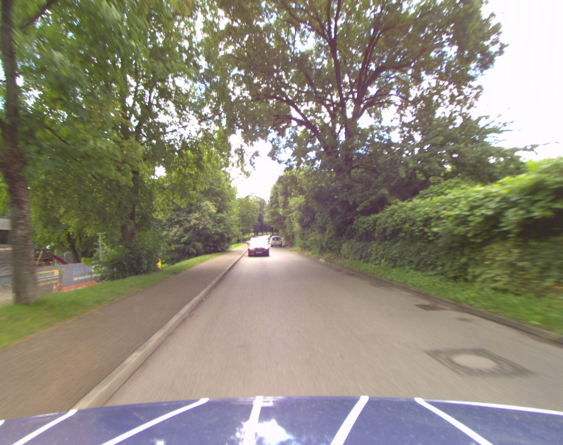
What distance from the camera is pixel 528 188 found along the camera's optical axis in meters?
5.50

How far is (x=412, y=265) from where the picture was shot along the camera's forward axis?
1020 cm

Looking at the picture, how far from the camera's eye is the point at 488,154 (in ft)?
40.7

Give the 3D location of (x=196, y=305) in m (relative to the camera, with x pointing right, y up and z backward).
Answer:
(-2.11, -2.03, -7.29)

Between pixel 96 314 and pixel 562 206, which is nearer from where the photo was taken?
pixel 562 206

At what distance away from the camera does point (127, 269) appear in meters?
12.7

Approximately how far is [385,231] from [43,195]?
43.1ft

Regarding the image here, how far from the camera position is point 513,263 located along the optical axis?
20.2ft

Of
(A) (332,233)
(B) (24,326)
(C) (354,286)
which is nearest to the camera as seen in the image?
(B) (24,326)

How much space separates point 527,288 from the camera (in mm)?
5888

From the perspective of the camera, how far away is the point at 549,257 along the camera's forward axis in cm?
556

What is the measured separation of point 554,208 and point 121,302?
919 centimetres

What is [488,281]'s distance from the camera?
22.0 ft

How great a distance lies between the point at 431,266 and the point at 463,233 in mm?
1510

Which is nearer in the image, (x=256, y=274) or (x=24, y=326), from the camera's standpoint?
(x=24, y=326)

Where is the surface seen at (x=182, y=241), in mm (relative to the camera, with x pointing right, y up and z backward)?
(-8213, -1580, -24804)

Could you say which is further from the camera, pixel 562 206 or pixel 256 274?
pixel 256 274

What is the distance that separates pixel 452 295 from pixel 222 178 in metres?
26.8

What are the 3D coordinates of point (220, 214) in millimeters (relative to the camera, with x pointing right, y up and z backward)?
(-6176, 744, -30632)

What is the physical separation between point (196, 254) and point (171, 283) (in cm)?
1710

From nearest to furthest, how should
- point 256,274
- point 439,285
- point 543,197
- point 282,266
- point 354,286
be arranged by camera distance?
point 543,197
point 439,285
point 354,286
point 256,274
point 282,266

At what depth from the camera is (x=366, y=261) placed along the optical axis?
1409cm

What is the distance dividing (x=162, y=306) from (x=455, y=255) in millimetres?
7201
